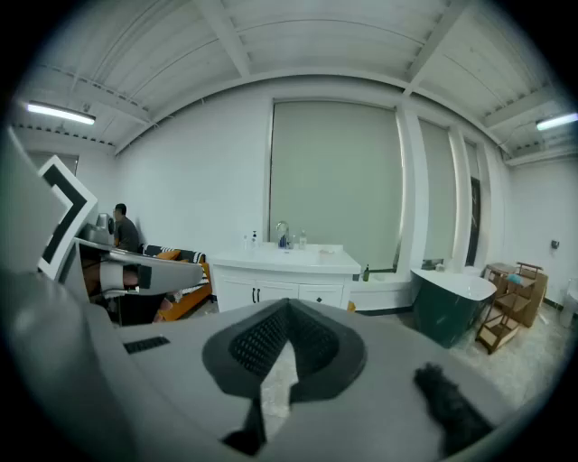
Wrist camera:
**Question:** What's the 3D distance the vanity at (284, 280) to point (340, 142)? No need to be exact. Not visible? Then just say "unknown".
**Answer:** ~1.5 m

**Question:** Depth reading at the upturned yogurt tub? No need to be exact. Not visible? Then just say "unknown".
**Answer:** unknown

